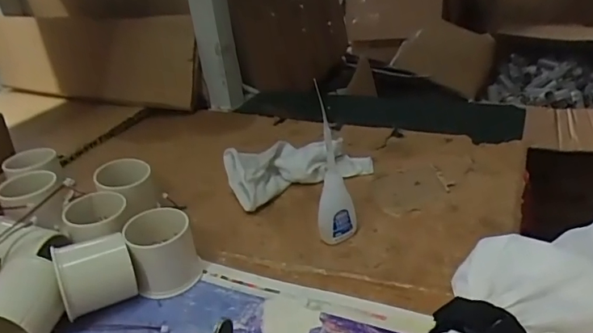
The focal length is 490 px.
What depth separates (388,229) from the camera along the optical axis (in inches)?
17.29

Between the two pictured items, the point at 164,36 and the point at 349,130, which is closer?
the point at 349,130

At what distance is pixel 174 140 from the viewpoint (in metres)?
0.637

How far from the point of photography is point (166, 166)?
0.563m

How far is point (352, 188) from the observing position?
502mm

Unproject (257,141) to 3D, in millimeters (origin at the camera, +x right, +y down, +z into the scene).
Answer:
(-51, -33, 643)

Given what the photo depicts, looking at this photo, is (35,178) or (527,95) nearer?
(35,178)

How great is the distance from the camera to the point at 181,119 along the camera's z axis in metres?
0.703

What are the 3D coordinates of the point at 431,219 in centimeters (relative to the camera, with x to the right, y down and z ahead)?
(12.2, 4.8, 44.4)

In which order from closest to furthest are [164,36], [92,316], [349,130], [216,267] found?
1. [92,316]
2. [216,267]
3. [349,130]
4. [164,36]

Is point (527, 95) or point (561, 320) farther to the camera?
point (527, 95)

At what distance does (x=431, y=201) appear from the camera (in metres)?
0.471

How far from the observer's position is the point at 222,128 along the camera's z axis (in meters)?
0.671

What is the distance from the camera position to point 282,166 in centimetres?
51.7

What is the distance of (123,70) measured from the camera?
2.426 ft

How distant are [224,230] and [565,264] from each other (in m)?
0.284

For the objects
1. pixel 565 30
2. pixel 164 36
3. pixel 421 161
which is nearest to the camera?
pixel 421 161

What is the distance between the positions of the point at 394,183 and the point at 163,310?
0.261 meters

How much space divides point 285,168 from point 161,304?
0.195m

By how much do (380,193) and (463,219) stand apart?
0.281 feet

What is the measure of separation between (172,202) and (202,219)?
35 mm

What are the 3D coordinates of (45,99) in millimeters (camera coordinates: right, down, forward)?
(-425, -114, 829)

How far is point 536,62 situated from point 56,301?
1.713 m
